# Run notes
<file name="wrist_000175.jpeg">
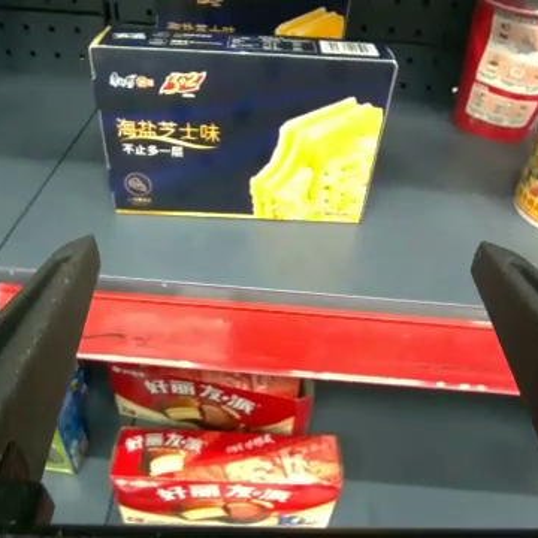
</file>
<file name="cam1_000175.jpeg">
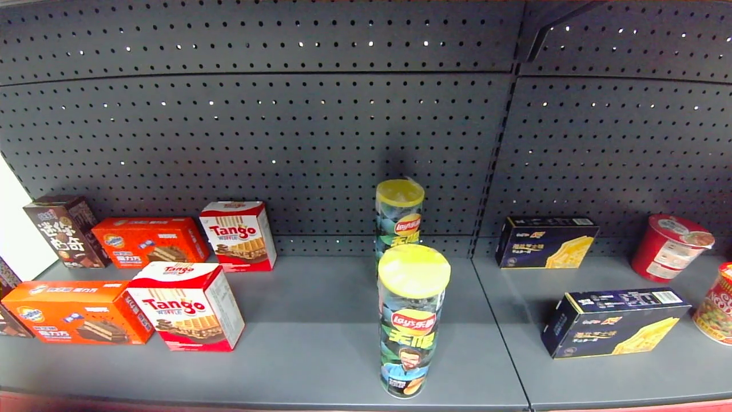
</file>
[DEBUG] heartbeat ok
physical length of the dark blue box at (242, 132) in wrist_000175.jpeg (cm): 15.6
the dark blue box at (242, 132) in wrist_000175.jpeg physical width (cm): 10.4
